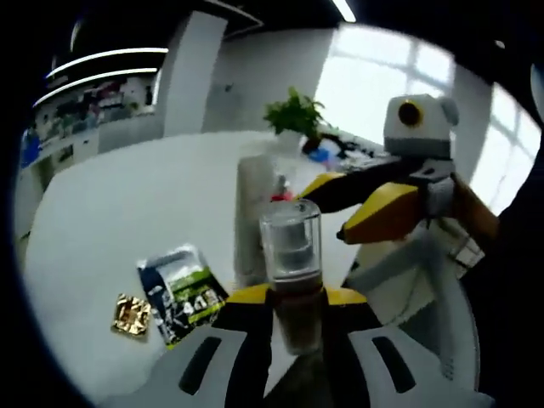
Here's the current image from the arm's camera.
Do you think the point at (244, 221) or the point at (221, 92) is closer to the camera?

the point at (244, 221)

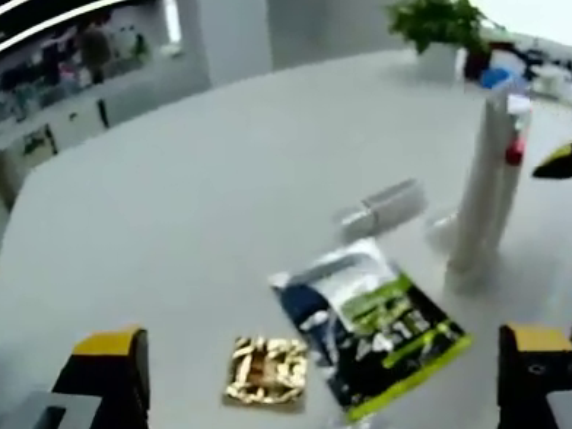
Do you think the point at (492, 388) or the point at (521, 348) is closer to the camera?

the point at (521, 348)

